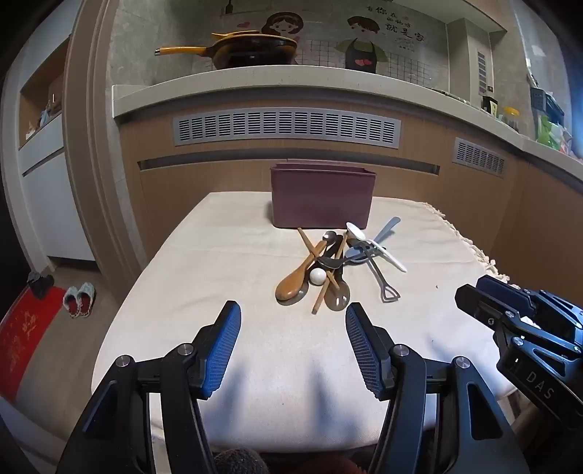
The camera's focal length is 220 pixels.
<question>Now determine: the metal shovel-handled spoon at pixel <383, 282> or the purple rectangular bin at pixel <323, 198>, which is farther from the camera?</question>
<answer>the purple rectangular bin</answer>
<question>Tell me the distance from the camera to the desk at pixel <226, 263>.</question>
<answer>roughly 31.6 cm</answer>
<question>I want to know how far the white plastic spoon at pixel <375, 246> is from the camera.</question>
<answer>roughly 34.2 cm</answer>
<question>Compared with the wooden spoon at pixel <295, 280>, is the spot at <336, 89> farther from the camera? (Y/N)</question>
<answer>Y</answer>
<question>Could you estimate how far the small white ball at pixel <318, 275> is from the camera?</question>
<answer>roughly 27.9 cm</answer>
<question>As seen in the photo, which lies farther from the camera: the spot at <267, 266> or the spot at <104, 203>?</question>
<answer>the spot at <104, 203></answer>
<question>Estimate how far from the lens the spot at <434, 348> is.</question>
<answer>roughly 19.4 cm</answer>
